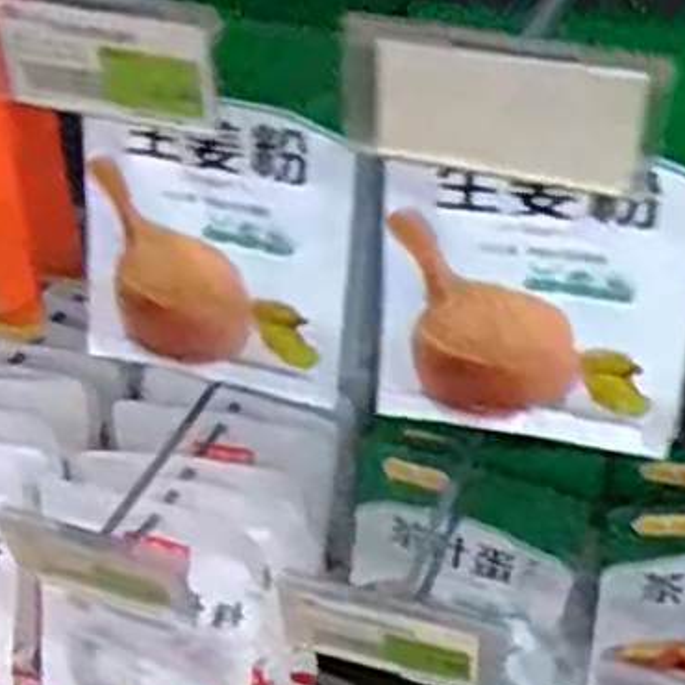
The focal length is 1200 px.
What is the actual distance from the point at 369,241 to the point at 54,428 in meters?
0.273

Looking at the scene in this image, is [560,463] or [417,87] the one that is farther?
[560,463]

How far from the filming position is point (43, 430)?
0.699 meters

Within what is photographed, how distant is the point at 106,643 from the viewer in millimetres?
668

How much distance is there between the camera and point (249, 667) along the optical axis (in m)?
0.667

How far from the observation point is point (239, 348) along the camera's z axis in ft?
1.872

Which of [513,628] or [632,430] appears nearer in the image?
[632,430]

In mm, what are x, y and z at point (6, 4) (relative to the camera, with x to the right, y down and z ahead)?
(-112, -113, 404)

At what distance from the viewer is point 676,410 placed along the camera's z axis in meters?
0.521

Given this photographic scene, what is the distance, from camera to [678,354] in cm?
50.7

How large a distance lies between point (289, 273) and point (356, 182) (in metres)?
0.061

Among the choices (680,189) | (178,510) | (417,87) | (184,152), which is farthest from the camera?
(178,510)

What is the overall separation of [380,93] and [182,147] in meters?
0.163

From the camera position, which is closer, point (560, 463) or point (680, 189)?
point (680, 189)

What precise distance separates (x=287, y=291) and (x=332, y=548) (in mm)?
211

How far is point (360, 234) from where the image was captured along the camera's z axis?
0.521 meters

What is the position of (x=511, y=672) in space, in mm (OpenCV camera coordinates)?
(98, 192, 697)

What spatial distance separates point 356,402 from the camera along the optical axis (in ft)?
2.201

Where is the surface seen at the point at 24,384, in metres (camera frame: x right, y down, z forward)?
(-0.184, 0.024, 0.696)

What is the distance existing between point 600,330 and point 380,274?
98mm

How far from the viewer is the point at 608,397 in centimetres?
51.2

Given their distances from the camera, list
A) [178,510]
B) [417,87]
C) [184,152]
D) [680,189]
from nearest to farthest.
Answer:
[417,87] → [680,189] → [184,152] → [178,510]

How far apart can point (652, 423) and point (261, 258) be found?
18.8cm
